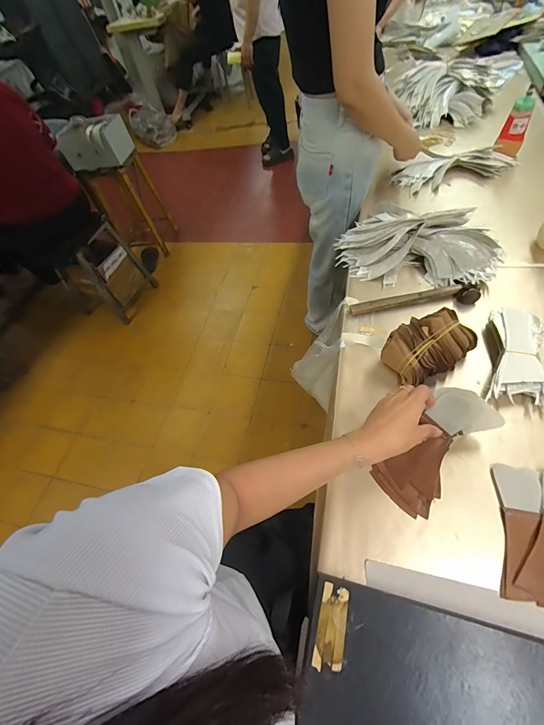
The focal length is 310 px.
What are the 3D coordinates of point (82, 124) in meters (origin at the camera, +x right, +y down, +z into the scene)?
(-0.917, -1.153, 1.513)

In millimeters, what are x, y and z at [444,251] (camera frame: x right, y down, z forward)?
(358, -232, 650)

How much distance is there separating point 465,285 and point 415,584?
0.528 m

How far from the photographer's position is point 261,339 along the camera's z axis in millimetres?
1567

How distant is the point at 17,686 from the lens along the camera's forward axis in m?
0.115

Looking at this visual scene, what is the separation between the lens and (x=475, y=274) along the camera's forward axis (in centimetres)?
62.5

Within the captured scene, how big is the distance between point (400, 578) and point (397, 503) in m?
0.090

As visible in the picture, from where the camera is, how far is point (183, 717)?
148 millimetres

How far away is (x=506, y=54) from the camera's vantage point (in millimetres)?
1203

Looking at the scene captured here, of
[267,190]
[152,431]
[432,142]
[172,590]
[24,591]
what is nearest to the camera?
[24,591]

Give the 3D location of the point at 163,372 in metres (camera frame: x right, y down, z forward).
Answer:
(-0.522, 0.047, 1.503)

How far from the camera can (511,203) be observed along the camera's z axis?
0.779 metres

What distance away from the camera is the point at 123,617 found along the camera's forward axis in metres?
0.141

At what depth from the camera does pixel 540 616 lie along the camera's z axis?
363 mm

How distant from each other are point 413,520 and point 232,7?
275.6 cm

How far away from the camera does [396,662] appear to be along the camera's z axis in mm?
341

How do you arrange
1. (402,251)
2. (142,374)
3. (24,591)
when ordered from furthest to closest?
(142,374)
(402,251)
(24,591)

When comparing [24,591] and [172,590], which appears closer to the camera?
[24,591]

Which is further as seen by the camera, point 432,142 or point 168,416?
point 168,416

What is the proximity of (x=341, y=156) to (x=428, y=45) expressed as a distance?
49.59 inches

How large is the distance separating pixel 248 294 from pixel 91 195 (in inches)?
44.07

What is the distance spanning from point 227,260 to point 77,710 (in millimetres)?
1956

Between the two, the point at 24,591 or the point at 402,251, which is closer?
the point at 24,591
